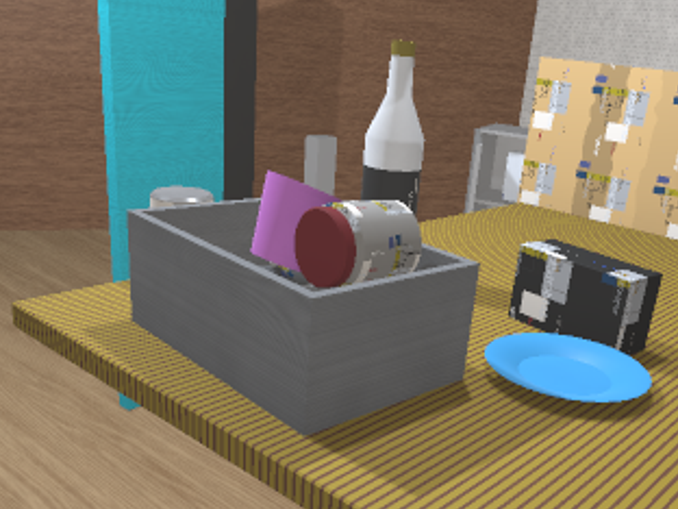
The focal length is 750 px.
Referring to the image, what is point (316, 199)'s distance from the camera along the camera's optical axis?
2.346 ft

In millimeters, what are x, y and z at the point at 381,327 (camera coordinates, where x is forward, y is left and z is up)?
(629, -36, -62)

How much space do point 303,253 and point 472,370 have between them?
0.21 m

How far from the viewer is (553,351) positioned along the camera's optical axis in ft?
2.61

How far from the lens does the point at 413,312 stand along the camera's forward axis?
65.2 cm

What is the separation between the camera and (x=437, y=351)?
2.262 feet

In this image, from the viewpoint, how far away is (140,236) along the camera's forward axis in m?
0.77

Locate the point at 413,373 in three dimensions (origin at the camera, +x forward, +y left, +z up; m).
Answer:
(0.675, -0.069, -0.109)

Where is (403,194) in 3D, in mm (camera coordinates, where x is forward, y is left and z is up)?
(972, -84, 74)

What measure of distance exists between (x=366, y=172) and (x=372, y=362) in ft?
1.32

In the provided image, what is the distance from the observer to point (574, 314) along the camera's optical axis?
83.3cm

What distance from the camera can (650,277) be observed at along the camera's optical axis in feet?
2.61

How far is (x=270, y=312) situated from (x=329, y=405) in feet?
0.30

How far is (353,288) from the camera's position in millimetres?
599

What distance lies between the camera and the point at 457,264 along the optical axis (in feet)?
2.25
